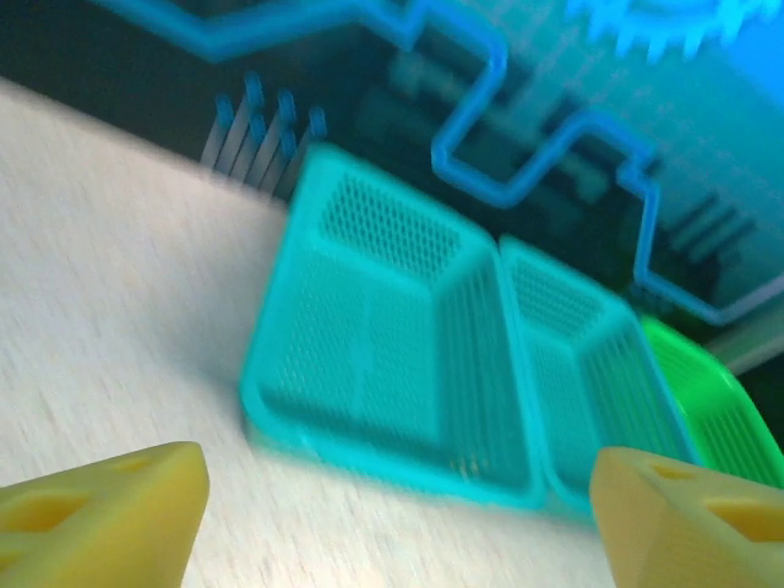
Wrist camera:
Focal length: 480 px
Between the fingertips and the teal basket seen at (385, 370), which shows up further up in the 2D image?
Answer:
the teal basket seen at (385, 370)
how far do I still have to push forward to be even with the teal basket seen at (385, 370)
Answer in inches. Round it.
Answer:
14
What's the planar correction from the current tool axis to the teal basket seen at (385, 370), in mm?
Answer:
left 15; down 235
